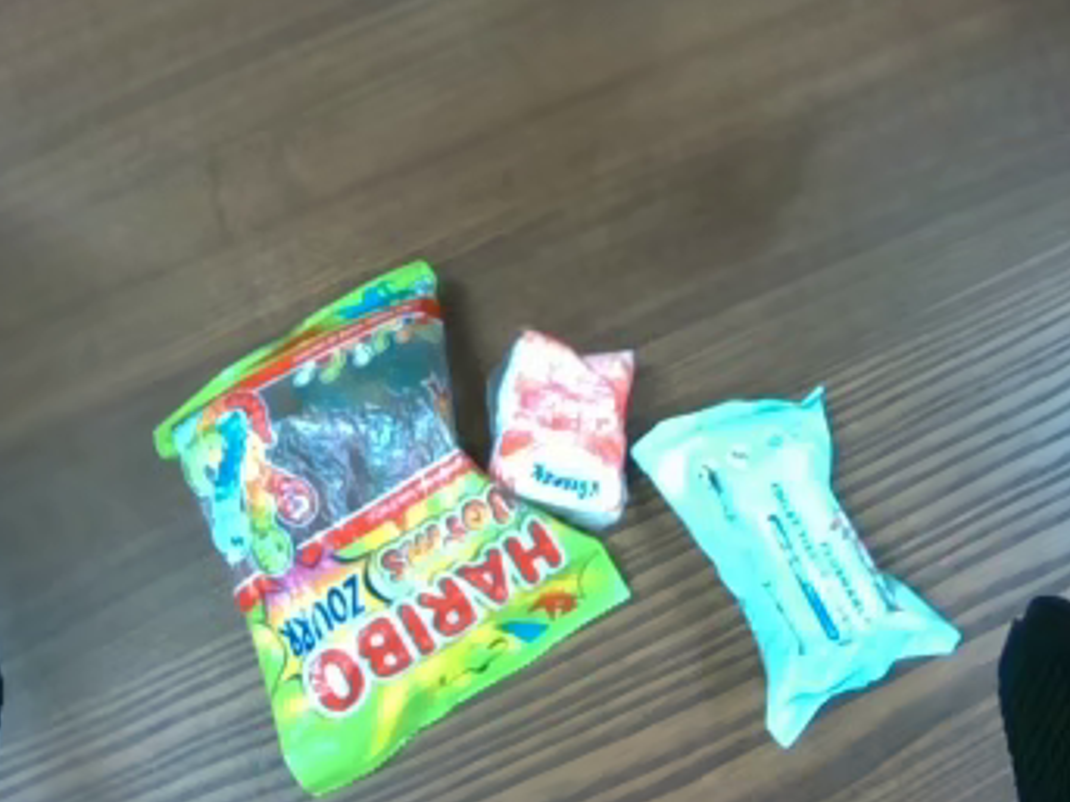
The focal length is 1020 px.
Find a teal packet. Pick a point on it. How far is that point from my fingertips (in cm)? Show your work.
Where the fingertips would meet: at (495, 653), depth ≈ 9.5 cm
Teal packet: at (734, 460), depth ≈ 40.1 cm
Forward = object depth - fingertip depth = 40.1 - 9.5 = 30.6 cm
Right of the fingertips ≈ 9.1 cm
Down from the fingertips ≈ 3.2 cm
Total distance = √(forward² + right² + down²) = √(30.6² + 9.1² + 3.2²) = 32.1 cm
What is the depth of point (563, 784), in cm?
38.0
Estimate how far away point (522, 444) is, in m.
0.40
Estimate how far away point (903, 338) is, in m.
0.45
